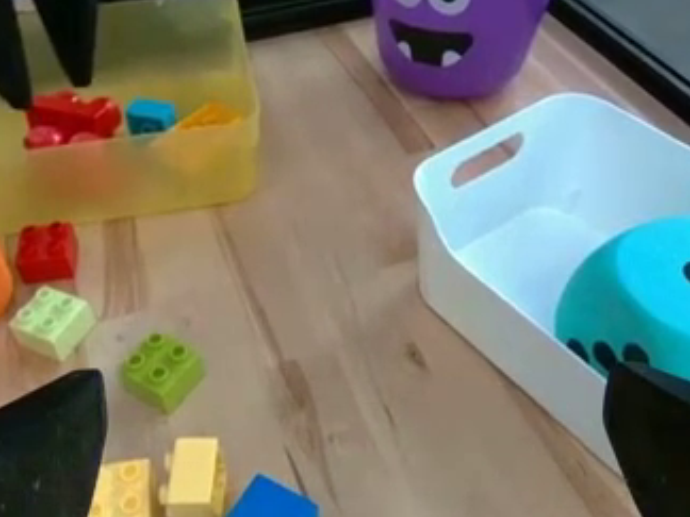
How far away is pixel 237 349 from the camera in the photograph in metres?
0.384

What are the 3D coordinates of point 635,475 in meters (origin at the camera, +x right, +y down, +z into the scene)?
(0.042, 0.031, 0.101)

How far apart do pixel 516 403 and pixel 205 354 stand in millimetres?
169

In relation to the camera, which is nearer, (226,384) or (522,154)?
(226,384)

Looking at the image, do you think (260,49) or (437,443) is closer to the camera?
(437,443)

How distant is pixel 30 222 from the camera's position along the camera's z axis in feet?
1.448

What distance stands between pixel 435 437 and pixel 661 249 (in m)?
0.137

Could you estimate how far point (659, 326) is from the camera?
0.290 metres

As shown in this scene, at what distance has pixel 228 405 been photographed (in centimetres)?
35.8

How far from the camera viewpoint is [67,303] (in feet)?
1.251

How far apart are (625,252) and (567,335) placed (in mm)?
54

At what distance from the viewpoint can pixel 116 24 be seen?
55.9cm

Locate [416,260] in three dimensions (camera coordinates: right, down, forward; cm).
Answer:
(4.3, 0.2, 43.3)

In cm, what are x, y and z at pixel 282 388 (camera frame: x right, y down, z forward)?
(-3.4, 6.9, 36.6)

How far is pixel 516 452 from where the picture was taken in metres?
0.341

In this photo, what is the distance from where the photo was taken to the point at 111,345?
38.5 centimetres

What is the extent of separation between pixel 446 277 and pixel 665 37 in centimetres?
235.2

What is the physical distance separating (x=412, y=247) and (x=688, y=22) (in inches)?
95.73

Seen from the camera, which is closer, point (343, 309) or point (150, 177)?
point (343, 309)

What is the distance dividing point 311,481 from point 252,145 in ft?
0.705

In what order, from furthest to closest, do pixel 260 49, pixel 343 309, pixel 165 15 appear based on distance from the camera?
1. pixel 260 49
2. pixel 165 15
3. pixel 343 309

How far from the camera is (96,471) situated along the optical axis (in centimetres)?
10.0

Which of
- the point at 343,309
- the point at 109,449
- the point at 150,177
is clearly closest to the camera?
the point at 109,449
